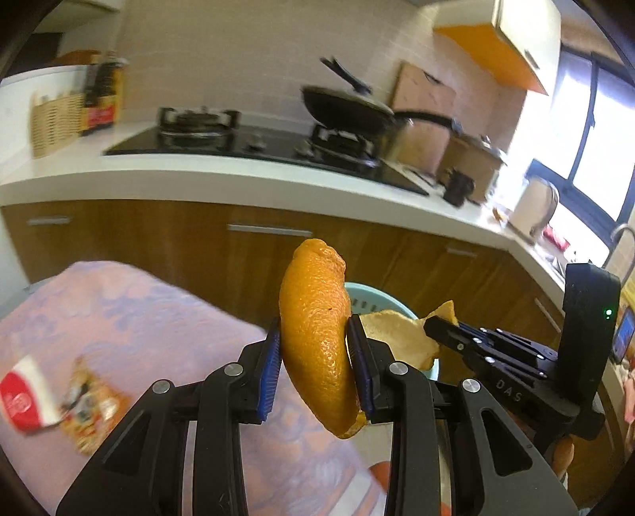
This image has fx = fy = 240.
(1) Find the depth of the spot at pixel [246, 78].
a) 25.4 inches
b) 42.9 inches
Solution: a
(2) Depth-wise, which is further back, the spot at pixel [269, 160] or the spot at pixel [285, 381]?
a) the spot at pixel [285, 381]
b) the spot at pixel [269, 160]
Solution: b
(3) From this vantage point, how far off is the spot at pixel [193, 395]?
a) 1.1 inches
b) 1.6 inches
c) 2.6 inches
Solution: c
